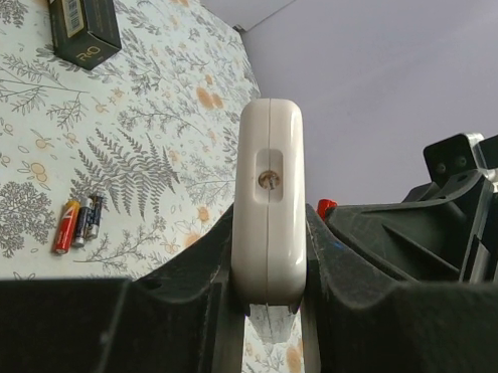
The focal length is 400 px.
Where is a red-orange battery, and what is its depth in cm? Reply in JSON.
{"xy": [68, 220], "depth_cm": 30.8}
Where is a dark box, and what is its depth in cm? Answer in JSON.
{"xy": [81, 9], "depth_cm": 36.9}
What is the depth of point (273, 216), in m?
0.091
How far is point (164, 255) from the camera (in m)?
0.399
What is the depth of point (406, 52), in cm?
79.0
